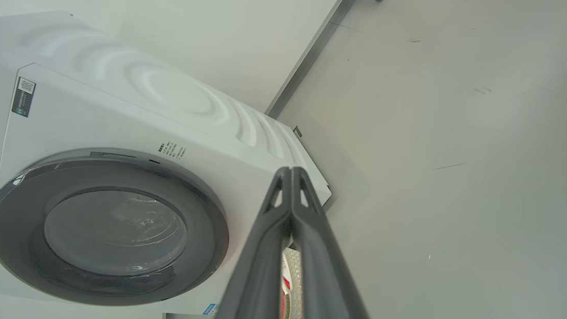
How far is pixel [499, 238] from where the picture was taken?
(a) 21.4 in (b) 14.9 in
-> b
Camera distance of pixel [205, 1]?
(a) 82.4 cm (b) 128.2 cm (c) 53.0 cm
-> a
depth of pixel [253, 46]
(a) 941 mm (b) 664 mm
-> a
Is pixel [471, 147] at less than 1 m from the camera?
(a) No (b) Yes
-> b
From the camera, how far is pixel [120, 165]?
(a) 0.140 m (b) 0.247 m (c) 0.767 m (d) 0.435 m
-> d
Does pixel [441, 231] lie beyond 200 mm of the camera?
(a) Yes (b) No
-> a
